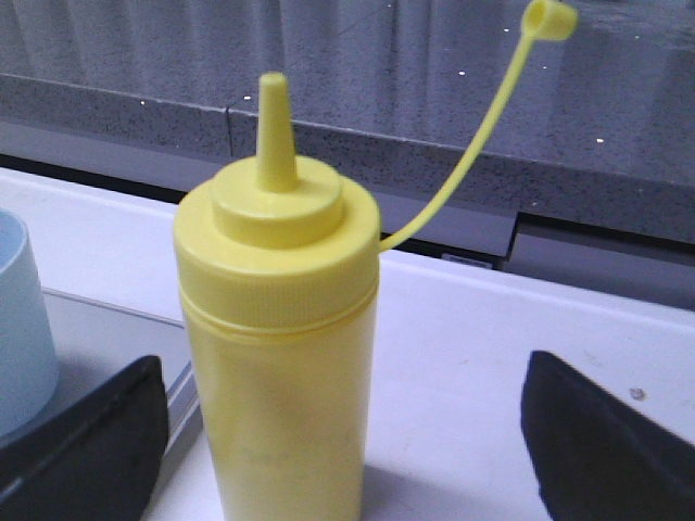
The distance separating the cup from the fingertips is 17.6cm.
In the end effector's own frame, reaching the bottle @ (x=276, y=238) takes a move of 2.1cm left, 2.5cm up and 3.2cm forward.
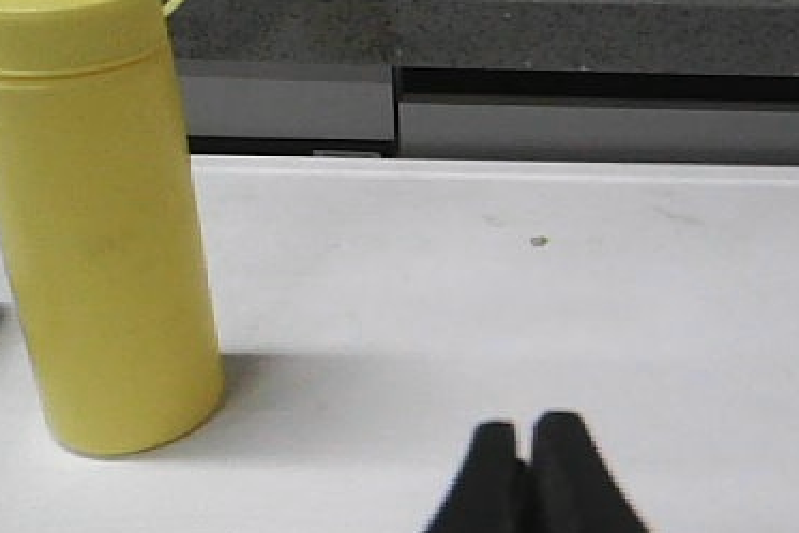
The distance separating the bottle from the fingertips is 24.9cm.
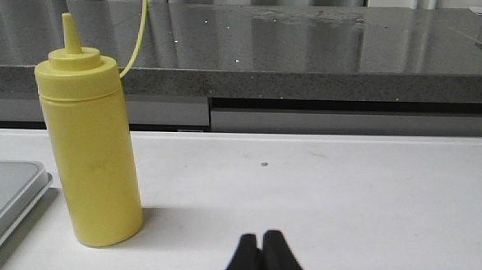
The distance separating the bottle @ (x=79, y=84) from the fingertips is 24.8cm.
